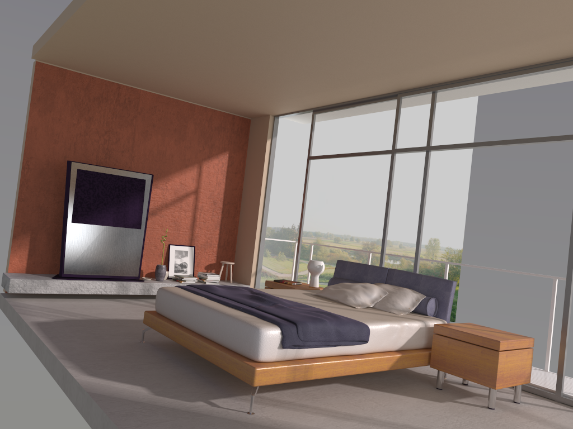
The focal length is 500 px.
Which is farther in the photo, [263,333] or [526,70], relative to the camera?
[526,70]

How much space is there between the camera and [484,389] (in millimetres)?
4578

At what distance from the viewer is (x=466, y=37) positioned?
4466 mm

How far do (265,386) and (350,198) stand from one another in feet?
70.9

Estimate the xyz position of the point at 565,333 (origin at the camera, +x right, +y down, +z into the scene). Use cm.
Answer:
(249, 106, 442)

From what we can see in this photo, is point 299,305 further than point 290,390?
Yes

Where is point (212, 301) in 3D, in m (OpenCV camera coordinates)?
(-0.64, 0.75, 4.28)

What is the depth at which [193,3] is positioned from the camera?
14.4 feet

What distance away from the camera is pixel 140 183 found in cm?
723

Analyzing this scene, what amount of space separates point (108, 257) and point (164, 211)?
4.24ft

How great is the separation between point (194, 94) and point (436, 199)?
774 inches

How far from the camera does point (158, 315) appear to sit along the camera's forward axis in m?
4.72

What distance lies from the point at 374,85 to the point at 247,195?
10.8 ft

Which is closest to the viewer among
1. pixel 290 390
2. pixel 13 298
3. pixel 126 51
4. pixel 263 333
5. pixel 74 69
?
pixel 263 333

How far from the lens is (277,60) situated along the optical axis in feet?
18.5

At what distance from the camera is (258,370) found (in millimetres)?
3334

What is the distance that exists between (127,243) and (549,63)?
5.65m

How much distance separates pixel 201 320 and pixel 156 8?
2.88m

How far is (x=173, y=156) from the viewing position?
7945mm

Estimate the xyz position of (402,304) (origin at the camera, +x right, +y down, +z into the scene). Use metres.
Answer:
(1.14, 0.89, 4.88)

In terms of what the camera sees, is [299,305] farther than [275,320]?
Yes

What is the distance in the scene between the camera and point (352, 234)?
25.1m

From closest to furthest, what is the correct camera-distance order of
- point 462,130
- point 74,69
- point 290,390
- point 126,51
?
point 290,390
point 126,51
point 74,69
point 462,130
